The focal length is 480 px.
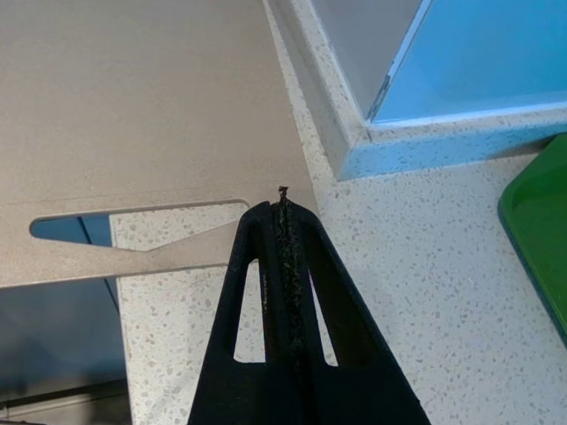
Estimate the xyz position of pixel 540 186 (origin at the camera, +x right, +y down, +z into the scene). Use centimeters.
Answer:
(18.3, -1.8, 36.5)

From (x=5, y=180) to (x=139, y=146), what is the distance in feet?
0.30

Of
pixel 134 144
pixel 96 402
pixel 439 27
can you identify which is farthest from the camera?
pixel 96 402

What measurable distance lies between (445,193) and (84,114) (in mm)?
266

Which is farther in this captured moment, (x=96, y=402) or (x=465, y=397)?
(x=96, y=402)

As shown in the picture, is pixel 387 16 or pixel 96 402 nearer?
pixel 387 16

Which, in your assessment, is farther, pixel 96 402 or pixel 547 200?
pixel 96 402

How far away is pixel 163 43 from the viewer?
0.38 meters

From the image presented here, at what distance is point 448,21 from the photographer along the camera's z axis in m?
0.25

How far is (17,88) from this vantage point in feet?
1.11

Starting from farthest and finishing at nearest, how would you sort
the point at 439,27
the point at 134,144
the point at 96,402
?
the point at 96,402, the point at 134,144, the point at 439,27

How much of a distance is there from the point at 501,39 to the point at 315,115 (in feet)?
0.42

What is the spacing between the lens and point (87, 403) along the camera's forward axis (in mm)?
941

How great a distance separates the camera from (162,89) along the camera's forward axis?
357 mm

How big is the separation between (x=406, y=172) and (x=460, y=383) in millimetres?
150

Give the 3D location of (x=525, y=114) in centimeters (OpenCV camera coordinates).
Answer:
(16.6, -6.8, 35.3)

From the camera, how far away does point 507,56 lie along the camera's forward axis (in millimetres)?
295

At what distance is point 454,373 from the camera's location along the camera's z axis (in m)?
0.29

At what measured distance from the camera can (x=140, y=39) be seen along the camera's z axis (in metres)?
0.38

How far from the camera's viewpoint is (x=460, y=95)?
0.32m

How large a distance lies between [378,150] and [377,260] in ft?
0.24

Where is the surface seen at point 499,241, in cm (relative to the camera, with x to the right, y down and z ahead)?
(14.7, 2.0, 34.3)

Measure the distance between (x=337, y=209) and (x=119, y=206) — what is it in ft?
0.48
